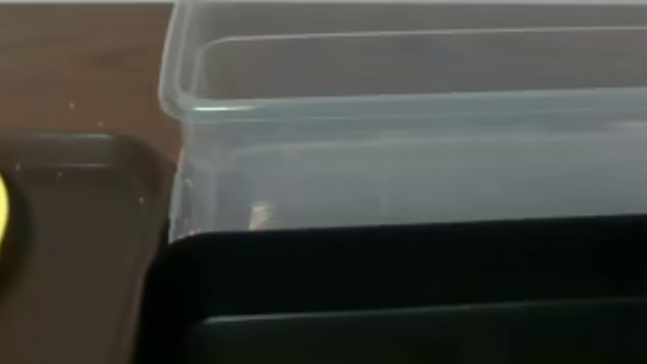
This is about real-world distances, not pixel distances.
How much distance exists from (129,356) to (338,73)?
195 mm

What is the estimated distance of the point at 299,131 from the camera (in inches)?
11.65

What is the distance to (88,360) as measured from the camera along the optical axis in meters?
0.31

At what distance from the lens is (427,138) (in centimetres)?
30.6

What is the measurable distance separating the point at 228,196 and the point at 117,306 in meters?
0.07

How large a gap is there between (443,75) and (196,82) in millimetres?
142

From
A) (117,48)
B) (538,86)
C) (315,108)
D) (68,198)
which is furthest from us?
(117,48)

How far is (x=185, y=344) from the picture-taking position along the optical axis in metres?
0.31

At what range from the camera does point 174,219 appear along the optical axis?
364 mm

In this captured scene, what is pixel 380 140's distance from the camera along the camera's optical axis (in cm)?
30.4

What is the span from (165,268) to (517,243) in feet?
0.49

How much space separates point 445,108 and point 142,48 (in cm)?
31.2

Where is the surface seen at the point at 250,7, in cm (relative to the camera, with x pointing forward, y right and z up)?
(37.9, -3.9, 9.2)

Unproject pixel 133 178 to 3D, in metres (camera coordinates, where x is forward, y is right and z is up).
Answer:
(0.406, -0.106, 0.002)

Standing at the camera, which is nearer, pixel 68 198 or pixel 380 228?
pixel 380 228

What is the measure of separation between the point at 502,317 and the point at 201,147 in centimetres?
15.2

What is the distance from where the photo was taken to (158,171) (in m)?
0.40

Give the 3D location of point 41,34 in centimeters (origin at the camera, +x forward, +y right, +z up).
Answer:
(54.9, -21.9, 11.4)

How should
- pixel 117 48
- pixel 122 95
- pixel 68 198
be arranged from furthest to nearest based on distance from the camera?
pixel 117 48, pixel 122 95, pixel 68 198

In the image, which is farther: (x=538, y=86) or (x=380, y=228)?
(x=538, y=86)

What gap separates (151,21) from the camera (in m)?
0.57

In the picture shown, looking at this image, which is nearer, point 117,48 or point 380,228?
point 380,228

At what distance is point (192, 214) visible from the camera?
0.34m
